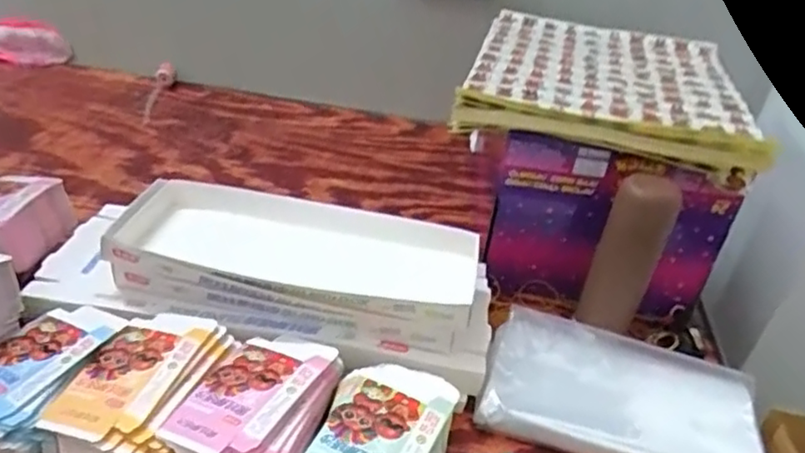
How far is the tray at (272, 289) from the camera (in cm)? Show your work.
Edge pixels: (109, 226), (490, 340)
Actual span ≈ 39.3 cm
Apparent span = √((490 − 109)² + (340 − 226)²) = 398 px
Focal length ≈ 660 px
Depth = focal length × actual span / apparent span = 660 × 39.3 / 398 = 65.2 cm
